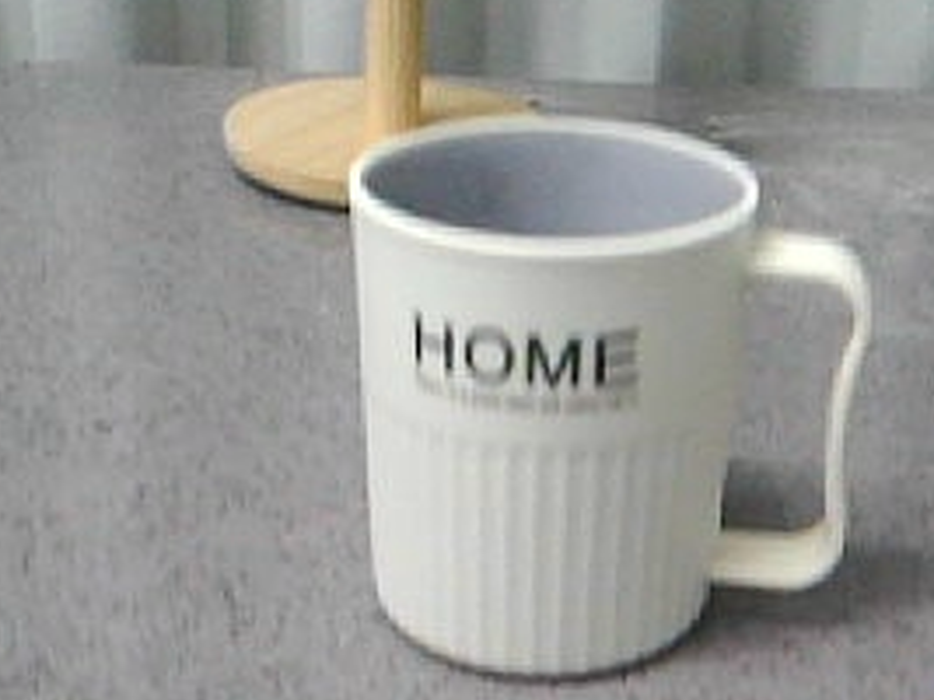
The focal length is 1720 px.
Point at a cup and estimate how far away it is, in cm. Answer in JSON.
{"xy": [554, 267], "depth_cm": 31.7}
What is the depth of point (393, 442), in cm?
35.0
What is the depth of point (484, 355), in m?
0.33
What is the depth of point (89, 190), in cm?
62.0
